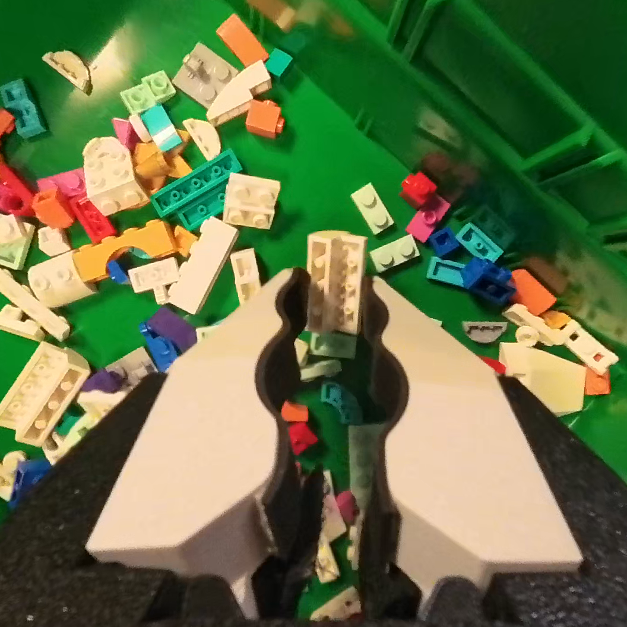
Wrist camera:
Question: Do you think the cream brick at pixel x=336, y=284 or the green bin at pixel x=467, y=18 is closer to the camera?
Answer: green bin

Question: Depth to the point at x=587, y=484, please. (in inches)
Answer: 2.8

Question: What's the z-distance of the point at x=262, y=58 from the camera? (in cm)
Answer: 16.2

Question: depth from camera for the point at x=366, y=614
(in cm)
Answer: 17.6

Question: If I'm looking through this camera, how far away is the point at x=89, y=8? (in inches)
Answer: 6.4

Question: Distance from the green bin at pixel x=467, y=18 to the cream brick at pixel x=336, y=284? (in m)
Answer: 0.071

